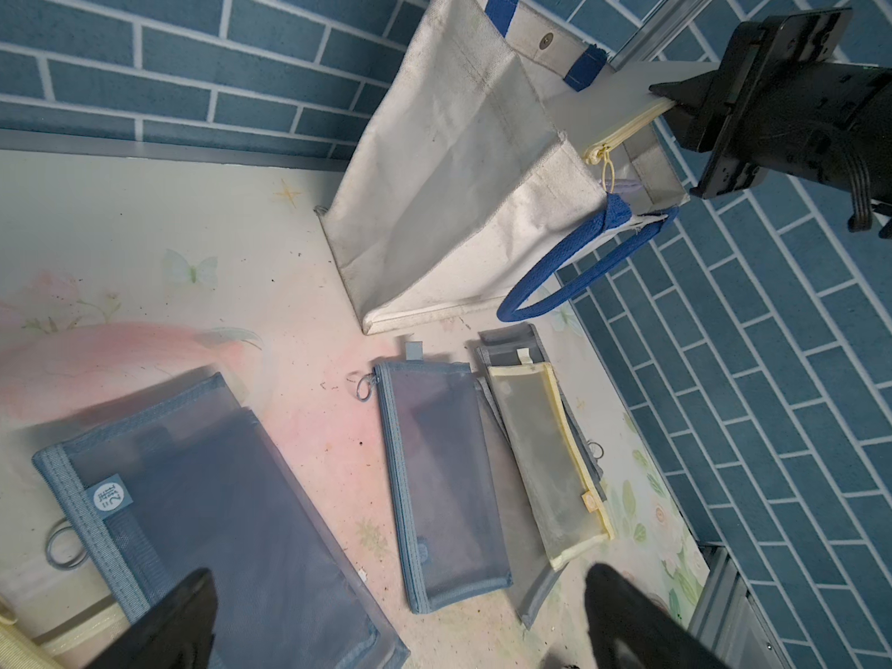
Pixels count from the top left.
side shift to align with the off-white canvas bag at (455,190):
Right by 0.046 m
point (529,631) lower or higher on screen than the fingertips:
Lower
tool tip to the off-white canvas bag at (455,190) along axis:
0.275 m
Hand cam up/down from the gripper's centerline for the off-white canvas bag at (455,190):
Up
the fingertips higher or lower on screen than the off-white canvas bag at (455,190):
Lower
